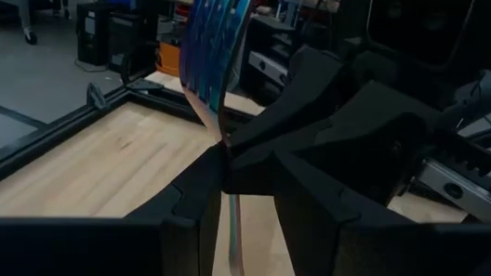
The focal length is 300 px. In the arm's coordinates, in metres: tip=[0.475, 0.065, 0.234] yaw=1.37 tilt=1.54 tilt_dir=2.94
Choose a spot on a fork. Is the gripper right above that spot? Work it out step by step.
Fork: pixel (218, 19)
Going straight down, the gripper lands at: (251, 165)
Offset right in the image ≈ -0.022 m
Offset up in the image ≈ 0.003 m
Image right, in the arm's axes = (cos(yaw), sin(yaw)) = (cos(1.37), sin(1.37)) = (0.199, 0.980)
Image up, in the arm's axes = (-sin(yaw), cos(yaw)) = (-0.980, 0.199)
Move = offset right × image right + offset up × image up = -0.022 × (0.199, 0.980) + 0.003 × (-0.980, 0.199) = (-0.007, -0.021) m
New position = tip + move = (0.475, 0.065) + (-0.007, -0.021) = (0.468, 0.044) m
Length of the move = √((-0.007)² + (-0.021)²) = 0.022 m
Lined up (within 0.02 m)? 0.022 ≥ 0.02, so no
